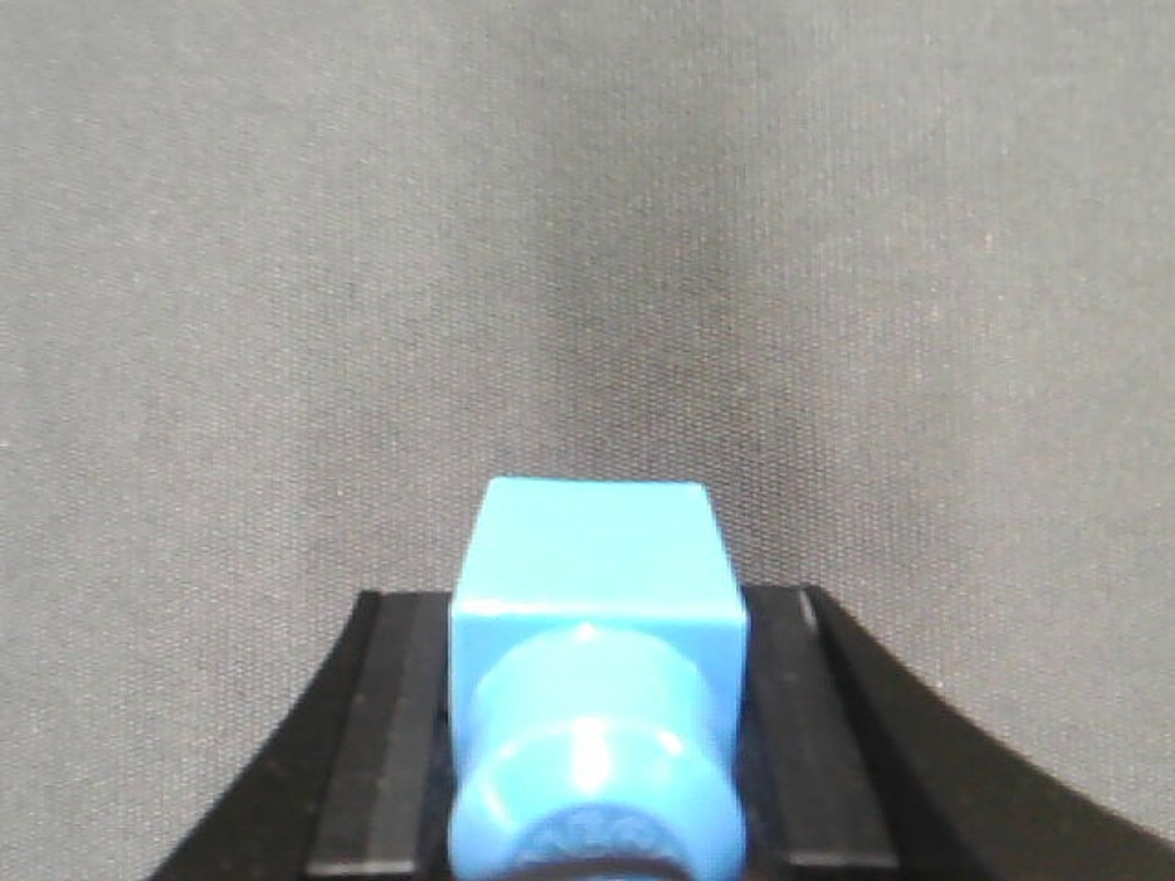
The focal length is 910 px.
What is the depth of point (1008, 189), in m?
0.242
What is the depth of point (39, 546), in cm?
24.5
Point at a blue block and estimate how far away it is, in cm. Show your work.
Location: (597, 641)
Edge pixels: (450, 679), (740, 679)
Size in the image = 740 - 450 = 290 px
True size ≈ 2.8 cm
Depth = focal length · true size / size in the image = 910 · 2.8 / 290 = 8.8 cm
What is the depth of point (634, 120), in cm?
24.7
